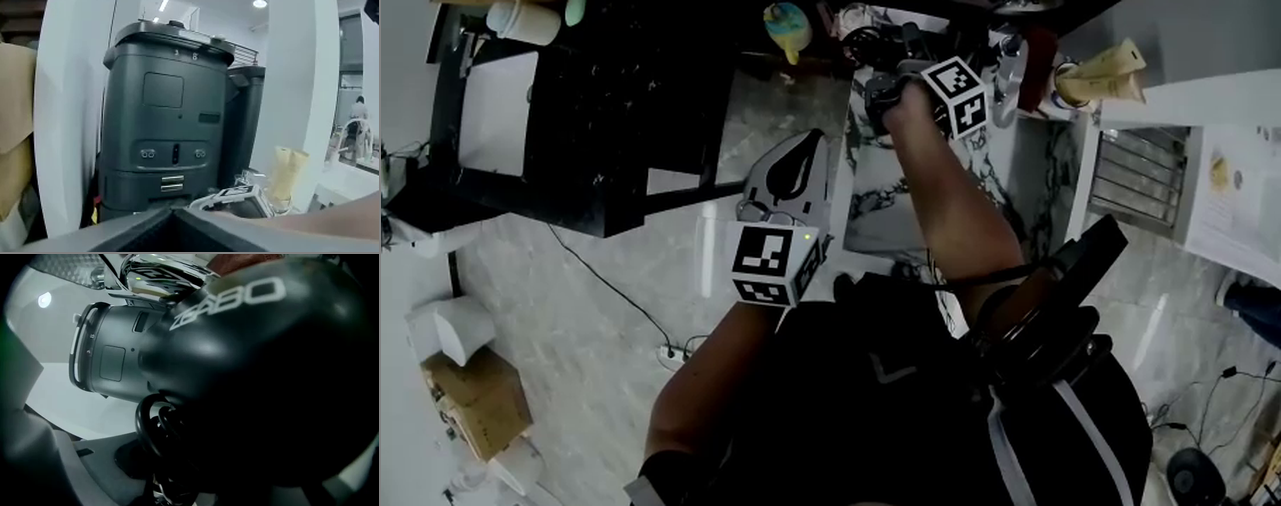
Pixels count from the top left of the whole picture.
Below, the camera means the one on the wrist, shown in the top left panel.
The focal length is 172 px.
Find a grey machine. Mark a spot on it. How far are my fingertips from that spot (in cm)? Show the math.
Where the fingertips would meet: at (184, 206), depth ≈ 11.0 cm
Grey machine: at (168, 123), depth ≈ 65.6 cm
Ahead = object depth − fingertip depth = 65.6 − 11.0 = 54.6 cm
Right of the fingertips ≈ -2.3 cm
Down from the fingertips ≈ -6.7 cm
Distance = √(ahead² + right² + down²) = √(54.6² + (-2.3)² + (-6.7)²) = 55.1 cm
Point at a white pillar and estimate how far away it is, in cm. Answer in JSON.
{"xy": [65, 66], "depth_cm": 45.3}
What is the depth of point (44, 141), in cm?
46.5
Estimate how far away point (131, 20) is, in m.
1.613
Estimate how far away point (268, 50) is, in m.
0.648
